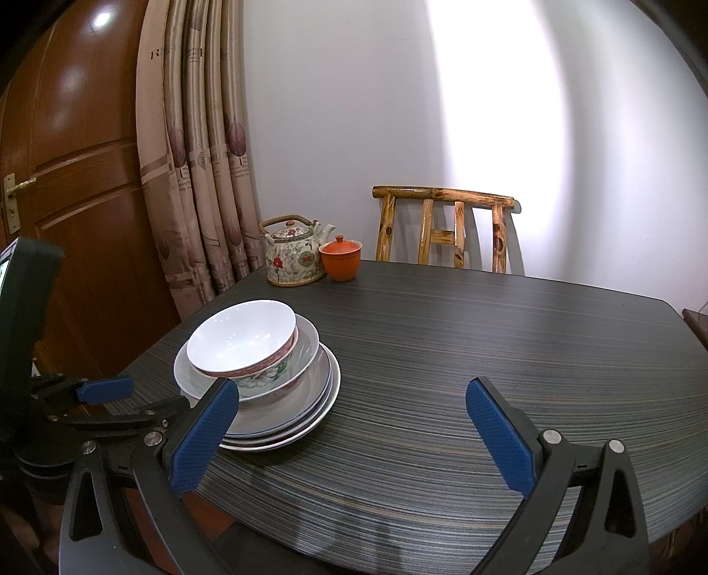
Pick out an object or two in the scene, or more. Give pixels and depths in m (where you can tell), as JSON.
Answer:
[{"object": "wooden chair", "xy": [443, 230], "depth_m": 0.705}, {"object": "orange lidded cup", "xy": [340, 259], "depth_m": 0.524}, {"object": "wooden door", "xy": [67, 199]}, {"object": "dark striped table", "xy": [487, 354], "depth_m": 0.332}, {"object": "wider pale bowl", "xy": [305, 350], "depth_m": 0.242}, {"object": "red rim band", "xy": [274, 359]}]

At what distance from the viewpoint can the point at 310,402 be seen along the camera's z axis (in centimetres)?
23.1

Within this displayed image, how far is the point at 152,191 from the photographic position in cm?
66.8

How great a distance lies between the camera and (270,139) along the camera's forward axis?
82.3cm

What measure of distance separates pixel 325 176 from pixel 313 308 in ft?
1.76

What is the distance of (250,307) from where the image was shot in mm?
284

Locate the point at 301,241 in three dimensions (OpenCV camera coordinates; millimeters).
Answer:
(-99, -113, 538)

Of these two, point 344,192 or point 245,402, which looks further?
point 344,192

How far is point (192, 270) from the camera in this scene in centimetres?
79.2

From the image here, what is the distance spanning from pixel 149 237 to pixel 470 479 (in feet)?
3.48

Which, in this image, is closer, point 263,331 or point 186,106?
point 263,331

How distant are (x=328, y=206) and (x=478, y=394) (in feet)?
2.78

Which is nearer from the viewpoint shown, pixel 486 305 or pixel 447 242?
pixel 486 305

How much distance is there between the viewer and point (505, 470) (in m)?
0.07

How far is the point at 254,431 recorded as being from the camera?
7.84 inches

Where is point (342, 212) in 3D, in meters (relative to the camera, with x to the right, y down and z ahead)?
(-0.026, -0.275, 0.855)

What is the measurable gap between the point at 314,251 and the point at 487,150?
0.54 m

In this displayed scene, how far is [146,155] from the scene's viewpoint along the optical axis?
606 mm
